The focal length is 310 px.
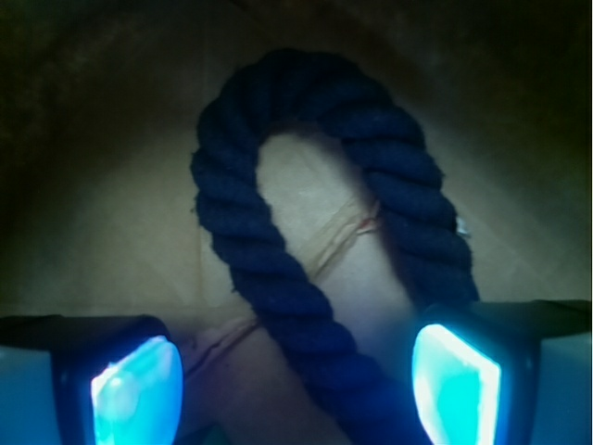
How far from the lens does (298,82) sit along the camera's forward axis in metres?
0.079

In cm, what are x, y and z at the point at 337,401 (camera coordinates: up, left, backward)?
(-4.4, -1.4, -7.4)

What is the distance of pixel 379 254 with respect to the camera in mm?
86

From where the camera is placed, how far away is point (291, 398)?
84 mm

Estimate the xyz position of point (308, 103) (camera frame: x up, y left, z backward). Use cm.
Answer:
(3.2, -0.7, -7.9)

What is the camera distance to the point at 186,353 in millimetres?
87

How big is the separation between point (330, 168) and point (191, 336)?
63mm

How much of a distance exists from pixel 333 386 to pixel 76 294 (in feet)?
0.262

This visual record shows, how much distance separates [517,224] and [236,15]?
10.5cm

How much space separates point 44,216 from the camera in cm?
9.3

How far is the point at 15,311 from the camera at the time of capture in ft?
0.301

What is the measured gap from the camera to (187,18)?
3.69 inches

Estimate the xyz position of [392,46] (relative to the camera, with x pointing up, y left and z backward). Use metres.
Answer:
(0.050, -0.031, -0.082)

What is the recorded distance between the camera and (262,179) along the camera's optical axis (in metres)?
0.090

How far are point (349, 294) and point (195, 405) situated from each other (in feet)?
0.180

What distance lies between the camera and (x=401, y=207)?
7.3 centimetres

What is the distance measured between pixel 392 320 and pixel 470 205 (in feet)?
0.129

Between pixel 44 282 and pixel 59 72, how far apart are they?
0.217 feet
